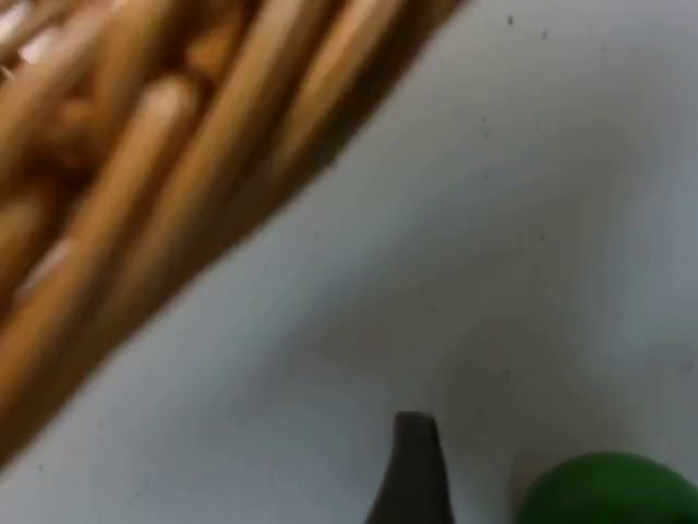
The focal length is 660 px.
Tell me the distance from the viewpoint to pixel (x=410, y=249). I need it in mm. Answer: Approximately 172 mm
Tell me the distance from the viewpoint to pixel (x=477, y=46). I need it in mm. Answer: Approximately 176 mm
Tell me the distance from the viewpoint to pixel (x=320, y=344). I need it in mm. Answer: Approximately 171 mm
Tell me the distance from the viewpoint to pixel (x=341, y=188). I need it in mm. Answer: Approximately 174 mm
